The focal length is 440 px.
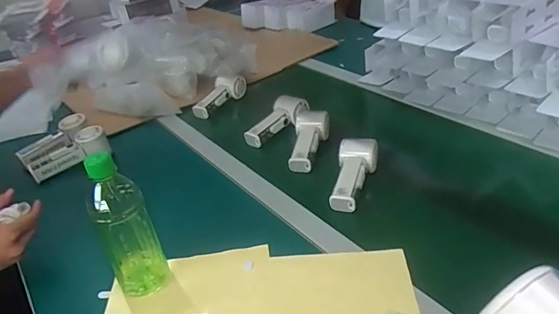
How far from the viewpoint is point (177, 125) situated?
1037 millimetres

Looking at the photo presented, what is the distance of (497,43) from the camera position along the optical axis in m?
0.85

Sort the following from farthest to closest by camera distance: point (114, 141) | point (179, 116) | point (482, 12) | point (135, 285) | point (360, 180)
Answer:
point (179, 116)
point (114, 141)
point (482, 12)
point (360, 180)
point (135, 285)

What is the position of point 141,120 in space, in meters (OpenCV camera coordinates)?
(-0.320, -0.084, 1.030)

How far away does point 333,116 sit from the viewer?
4.827ft

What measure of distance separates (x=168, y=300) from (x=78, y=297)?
13.5cm

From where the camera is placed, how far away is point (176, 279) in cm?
61.2

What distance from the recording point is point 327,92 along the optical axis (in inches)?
53.57

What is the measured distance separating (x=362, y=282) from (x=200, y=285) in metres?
0.22

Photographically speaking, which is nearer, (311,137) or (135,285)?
(135,285)

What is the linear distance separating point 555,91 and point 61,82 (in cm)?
88.5

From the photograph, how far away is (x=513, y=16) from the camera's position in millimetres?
791

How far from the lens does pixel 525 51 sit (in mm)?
851

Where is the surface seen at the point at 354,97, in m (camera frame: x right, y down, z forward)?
(0.238, -0.188, 1.400)

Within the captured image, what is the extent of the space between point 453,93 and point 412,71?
0.354 feet

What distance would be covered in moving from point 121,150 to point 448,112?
68.9cm

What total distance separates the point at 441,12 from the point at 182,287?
723mm

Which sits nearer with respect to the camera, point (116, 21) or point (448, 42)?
point (448, 42)

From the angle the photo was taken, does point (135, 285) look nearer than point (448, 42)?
Yes

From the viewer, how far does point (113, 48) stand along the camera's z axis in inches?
31.13

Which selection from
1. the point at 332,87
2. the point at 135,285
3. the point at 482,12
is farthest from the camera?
the point at 332,87

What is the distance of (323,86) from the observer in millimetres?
1333

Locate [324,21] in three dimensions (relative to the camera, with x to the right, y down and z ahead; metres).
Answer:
(0.151, -0.462, 1.506)
